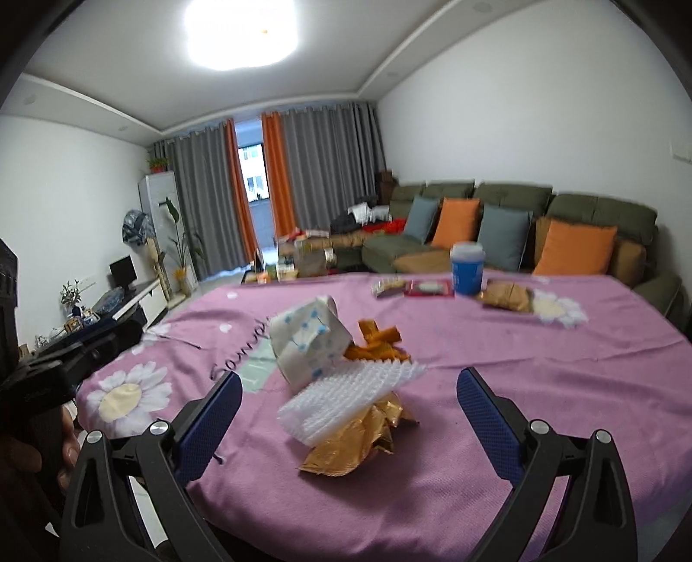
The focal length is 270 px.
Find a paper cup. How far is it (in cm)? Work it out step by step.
Position in the image: (309, 342)
Edge pixels: (275, 359), (343, 325)
Apparent span = √((343 − 275)² + (359 − 325)²) = 76 px
Physical span ≈ 7.9 cm
Depth = focal length × physical span / apparent span = 270 × 7.9 / 76 = 28.1 cm
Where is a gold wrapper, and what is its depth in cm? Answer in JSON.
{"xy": [355, 441], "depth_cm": 17.4}
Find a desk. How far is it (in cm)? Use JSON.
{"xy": [562, 381], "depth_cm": 19.6}
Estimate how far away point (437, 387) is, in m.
0.240
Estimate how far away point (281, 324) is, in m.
0.283
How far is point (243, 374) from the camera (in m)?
0.298
